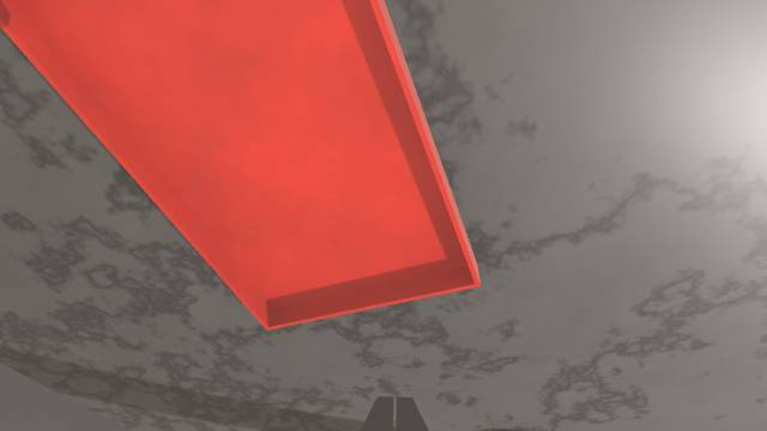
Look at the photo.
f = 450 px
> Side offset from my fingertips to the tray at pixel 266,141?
Left 6.9 cm
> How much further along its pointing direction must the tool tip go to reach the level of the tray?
14.4 cm
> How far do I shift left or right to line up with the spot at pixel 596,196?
Right 11.4 cm
